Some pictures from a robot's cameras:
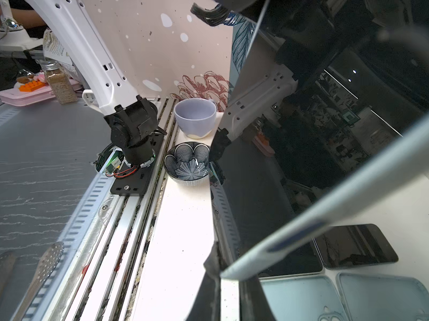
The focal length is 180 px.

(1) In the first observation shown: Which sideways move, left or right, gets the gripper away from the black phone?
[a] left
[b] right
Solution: [a] left
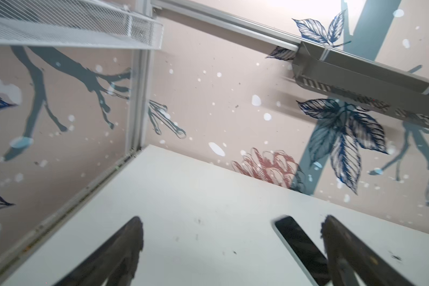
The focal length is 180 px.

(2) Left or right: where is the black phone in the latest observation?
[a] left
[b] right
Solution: [b] right
